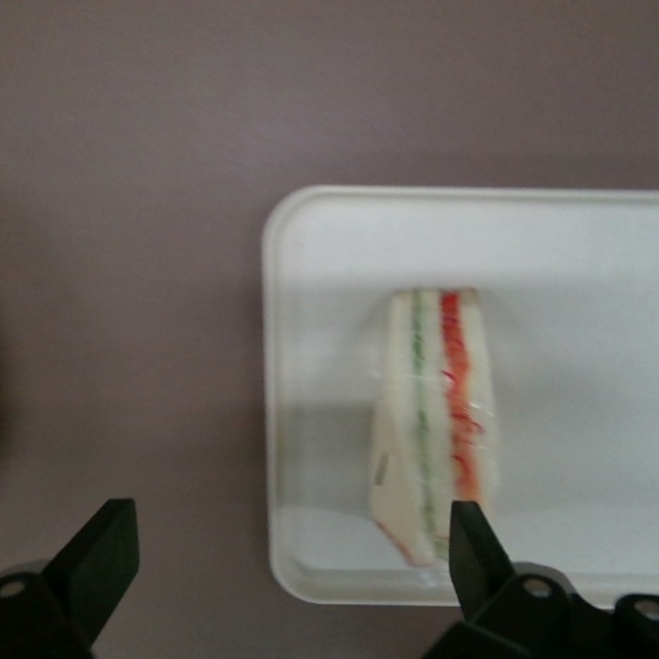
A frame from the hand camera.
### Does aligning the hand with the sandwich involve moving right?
yep

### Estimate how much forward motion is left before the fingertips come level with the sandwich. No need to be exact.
Approx. 0.09 metres.

